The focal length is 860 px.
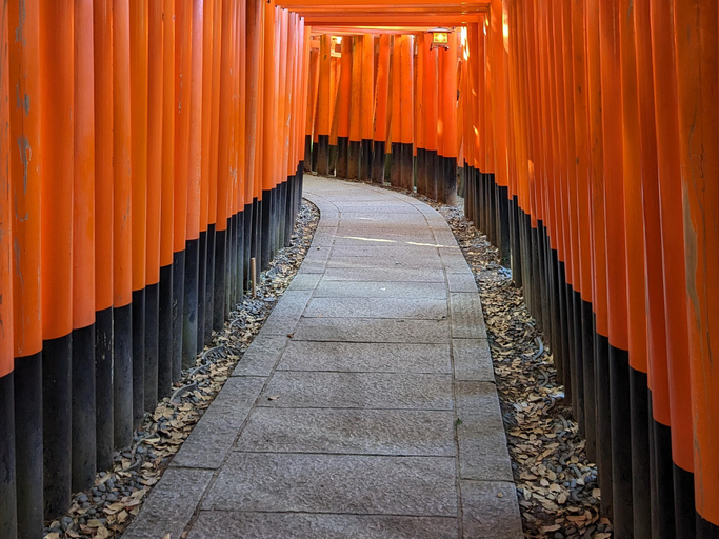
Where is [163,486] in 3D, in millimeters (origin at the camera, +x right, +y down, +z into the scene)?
(-833, 924, 3667)

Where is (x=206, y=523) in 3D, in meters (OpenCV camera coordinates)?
(-0.59, 0.99, 3.36)

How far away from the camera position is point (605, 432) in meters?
3.44

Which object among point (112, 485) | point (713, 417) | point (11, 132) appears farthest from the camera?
point (112, 485)

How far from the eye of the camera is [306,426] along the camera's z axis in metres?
4.39

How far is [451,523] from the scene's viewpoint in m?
3.37

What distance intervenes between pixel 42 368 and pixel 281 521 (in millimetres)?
1093

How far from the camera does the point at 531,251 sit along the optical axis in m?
6.61

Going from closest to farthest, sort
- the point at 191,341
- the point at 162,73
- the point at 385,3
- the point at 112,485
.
the point at 112,485 → the point at 162,73 → the point at 191,341 → the point at 385,3

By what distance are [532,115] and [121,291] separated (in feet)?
11.3

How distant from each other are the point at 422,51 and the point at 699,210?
44.1 feet

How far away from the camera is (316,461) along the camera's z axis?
3.95 meters

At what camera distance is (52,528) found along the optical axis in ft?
10.9

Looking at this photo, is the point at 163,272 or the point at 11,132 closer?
the point at 11,132

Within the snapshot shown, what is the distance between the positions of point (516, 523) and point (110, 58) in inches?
99.5

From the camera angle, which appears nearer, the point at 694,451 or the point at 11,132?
the point at 694,451

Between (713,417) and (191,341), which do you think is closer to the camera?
(713,417)

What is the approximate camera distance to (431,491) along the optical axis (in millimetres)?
3658

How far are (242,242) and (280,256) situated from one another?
7.33 feet

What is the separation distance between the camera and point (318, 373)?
5.25 meters

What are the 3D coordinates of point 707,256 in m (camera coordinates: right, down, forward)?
(0.84, -0.03, 2.09)

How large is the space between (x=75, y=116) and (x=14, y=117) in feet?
1.79

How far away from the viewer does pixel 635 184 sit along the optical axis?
2.88 m
